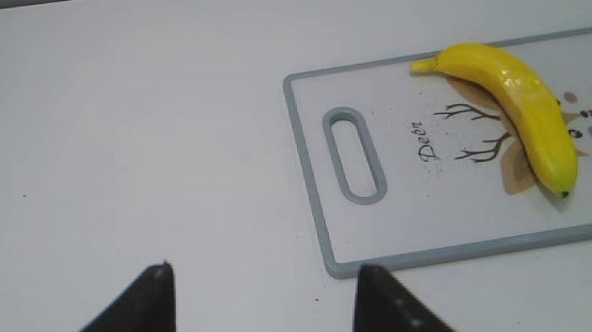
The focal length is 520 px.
the board at [336, 241] offset from the jaw tips along pointing direction = 27.1 centimeters.
L/R of the board at [336, 241] w.r.t. gripper = Right.
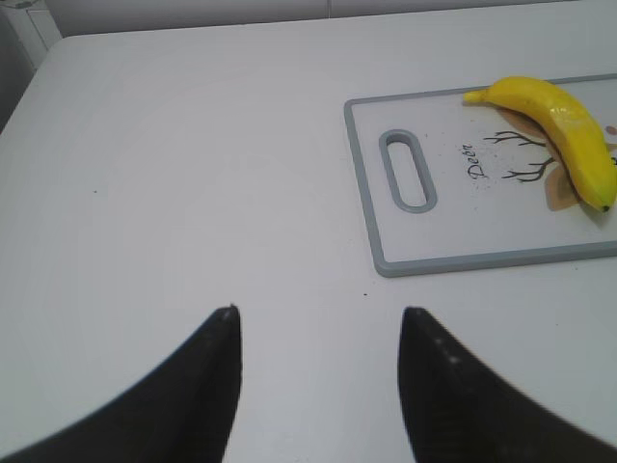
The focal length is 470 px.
the board at [434, 232] offset from the jaw tips along pointing direction = 27.3 centimeters.
L/R of the board at [434, 232] w.r.t. gripper = Right.
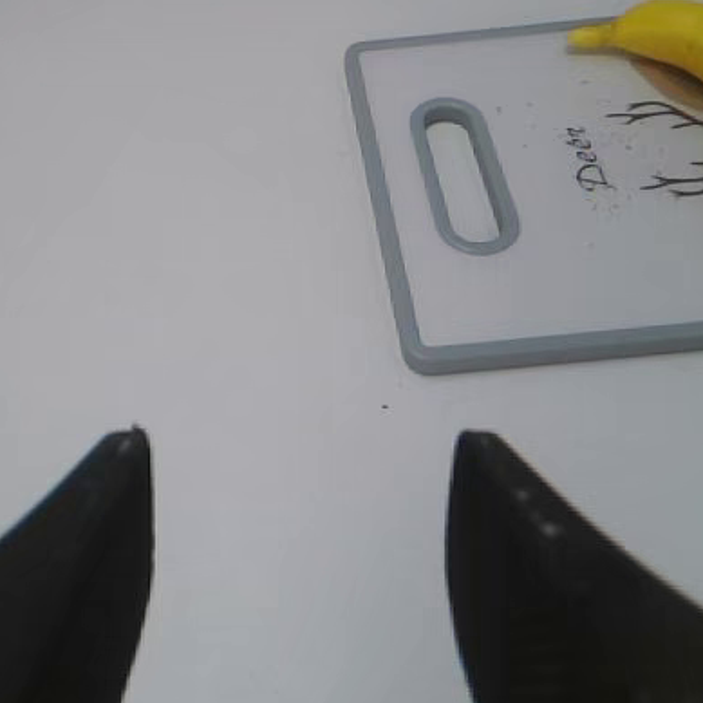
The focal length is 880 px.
the board at [568, 346] offset from the jaw tips along pointing direction = 24.6 centimeters.
L/R of the board at [568, 346] w.r.t. gripper = Right.
